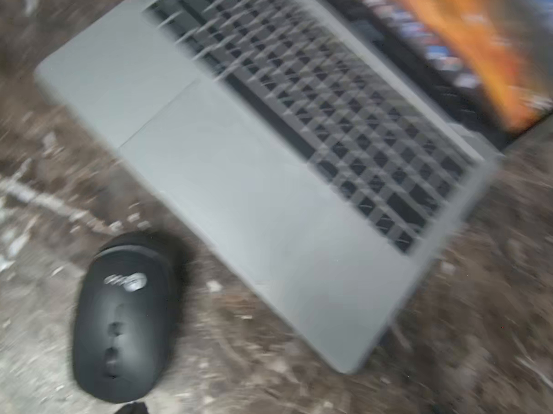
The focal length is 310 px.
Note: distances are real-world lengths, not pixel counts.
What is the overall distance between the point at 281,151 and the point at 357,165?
6.3 centimetres

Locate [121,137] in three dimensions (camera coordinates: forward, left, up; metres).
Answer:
(0.237, 0.115, 0.047)

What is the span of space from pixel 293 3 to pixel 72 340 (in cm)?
30.1

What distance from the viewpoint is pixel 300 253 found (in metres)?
0.229

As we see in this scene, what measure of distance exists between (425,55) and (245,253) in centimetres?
20.6

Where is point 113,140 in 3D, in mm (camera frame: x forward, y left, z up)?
(236, 120, 45)

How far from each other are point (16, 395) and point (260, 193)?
20.1cm

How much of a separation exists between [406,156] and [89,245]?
0.251 m

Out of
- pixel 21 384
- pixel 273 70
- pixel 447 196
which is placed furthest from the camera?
pixel 273 70

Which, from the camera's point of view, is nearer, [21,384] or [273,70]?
[21,384]

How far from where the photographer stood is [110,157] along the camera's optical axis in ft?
0.777

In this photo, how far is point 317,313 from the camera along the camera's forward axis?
0.215m

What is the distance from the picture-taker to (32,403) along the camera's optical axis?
186 millimetres

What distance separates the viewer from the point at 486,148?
0.262 meters

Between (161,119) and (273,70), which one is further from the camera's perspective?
(273,70)

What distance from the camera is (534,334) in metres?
0.231

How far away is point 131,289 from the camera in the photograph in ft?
0.614

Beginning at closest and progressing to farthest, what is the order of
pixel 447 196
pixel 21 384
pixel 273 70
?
pixel 21 384 < pixel 447 196 < pixel 273 70

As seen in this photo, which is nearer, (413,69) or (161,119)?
(161,119)

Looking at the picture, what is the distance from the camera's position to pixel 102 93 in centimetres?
24.6

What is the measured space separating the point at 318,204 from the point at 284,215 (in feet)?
0.091

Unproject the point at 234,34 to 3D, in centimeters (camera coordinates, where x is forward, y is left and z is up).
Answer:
(27.5, 3.5, 13.4)

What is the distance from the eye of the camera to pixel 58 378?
0.192 m
